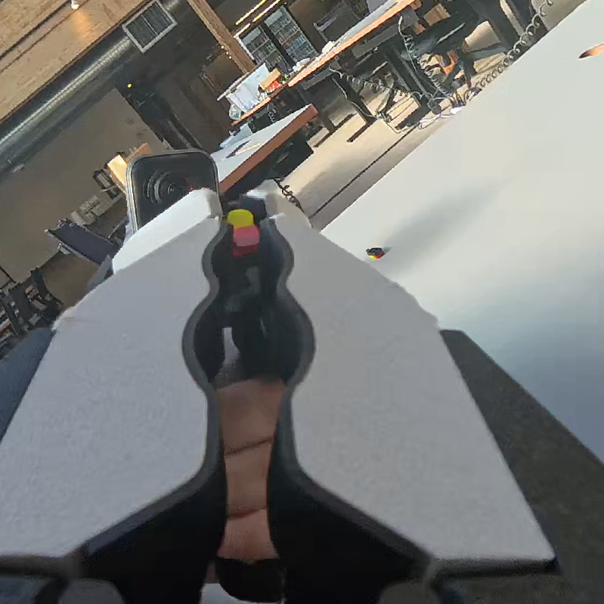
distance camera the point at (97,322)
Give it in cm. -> 9.3 centimetres
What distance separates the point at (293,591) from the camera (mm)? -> 233 millimetres
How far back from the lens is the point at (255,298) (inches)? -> 7.1 inches
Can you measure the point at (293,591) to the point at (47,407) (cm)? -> 18.4 centimetres
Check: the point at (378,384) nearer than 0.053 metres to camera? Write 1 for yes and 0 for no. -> 0
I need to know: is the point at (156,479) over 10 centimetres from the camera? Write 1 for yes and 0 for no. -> 0
